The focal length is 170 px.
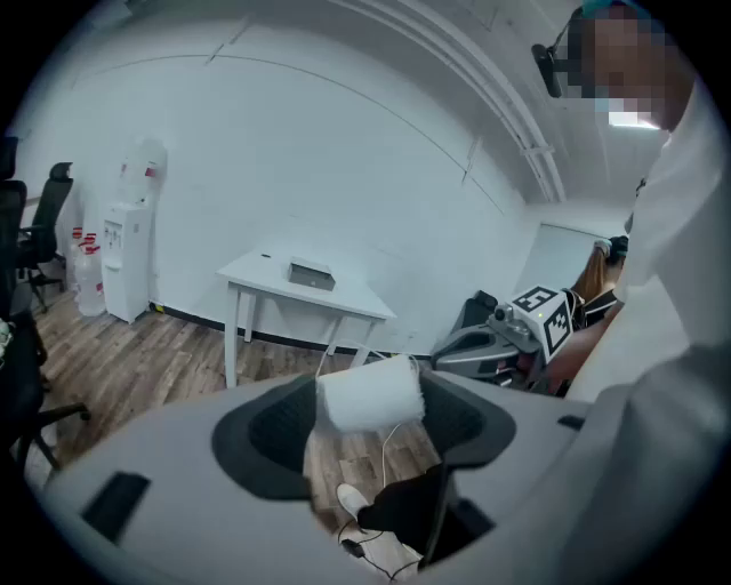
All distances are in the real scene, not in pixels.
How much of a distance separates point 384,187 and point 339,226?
18.12 inches

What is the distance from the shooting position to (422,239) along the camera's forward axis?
1481 mm

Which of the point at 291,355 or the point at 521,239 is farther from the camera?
the point at 521,239

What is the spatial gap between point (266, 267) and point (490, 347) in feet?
3.111

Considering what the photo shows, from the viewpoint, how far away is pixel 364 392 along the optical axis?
0.086 meters

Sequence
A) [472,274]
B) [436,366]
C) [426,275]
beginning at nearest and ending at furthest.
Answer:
1. [436,366]
2. [426,275]
3. [472,274]

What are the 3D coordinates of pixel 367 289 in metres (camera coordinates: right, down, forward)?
(0.001, -0.009, 1.212)

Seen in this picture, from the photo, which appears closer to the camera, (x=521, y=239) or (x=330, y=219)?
(x=330, y=219)

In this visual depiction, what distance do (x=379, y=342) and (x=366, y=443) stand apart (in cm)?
99.2

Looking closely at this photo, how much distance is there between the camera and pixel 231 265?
2.156 ft

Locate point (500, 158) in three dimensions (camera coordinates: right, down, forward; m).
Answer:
(1.651, -1.642, 1.483)

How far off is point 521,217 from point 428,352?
2.468 metres

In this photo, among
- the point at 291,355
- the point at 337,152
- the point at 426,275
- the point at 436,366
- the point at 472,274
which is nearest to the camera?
the point at 436,366

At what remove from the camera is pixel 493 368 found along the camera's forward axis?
169mm

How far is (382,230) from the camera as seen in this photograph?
51.86 inches

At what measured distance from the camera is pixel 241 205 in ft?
2.928

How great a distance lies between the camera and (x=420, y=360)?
211.1 cm

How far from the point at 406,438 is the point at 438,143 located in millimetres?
2394

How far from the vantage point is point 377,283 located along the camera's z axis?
4.851 ft

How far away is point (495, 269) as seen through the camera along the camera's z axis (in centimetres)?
208.4

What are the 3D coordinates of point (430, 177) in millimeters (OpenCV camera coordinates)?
(546, -984, 1288)

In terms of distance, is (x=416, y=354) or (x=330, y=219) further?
(x=416, y=354)

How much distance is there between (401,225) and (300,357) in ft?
4.514
